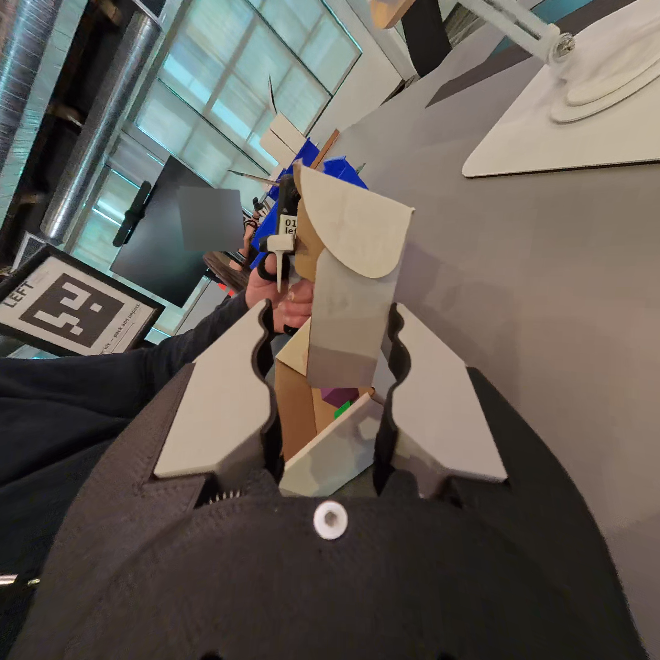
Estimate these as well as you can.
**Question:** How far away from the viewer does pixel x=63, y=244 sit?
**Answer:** 435 centimeters

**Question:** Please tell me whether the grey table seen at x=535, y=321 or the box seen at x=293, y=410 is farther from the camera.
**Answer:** the box

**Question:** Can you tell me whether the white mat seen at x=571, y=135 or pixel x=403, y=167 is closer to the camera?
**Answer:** the white mat seen at x=571, y=135

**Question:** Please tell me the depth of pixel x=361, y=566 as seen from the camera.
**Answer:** 4 centimeters

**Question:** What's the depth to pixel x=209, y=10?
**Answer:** 377 centimeters

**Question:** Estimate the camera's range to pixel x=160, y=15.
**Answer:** 321 centimeters

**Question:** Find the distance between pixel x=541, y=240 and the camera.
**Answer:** 19 centimeters

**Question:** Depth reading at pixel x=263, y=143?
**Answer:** 171 centimeters

